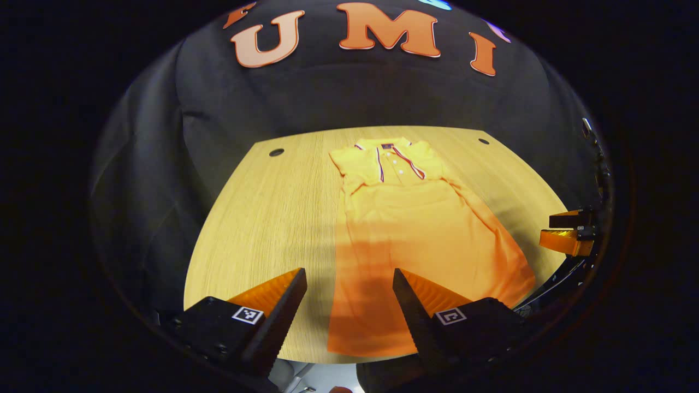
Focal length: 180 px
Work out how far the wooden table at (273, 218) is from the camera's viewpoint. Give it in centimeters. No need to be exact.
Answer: 31 cm
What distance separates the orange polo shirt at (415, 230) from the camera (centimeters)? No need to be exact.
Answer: 25 cm
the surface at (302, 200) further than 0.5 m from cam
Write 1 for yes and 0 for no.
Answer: 0
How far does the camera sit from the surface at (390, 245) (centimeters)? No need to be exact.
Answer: 24 cm
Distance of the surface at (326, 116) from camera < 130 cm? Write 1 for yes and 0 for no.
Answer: 1
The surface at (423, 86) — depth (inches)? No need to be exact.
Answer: 19 in
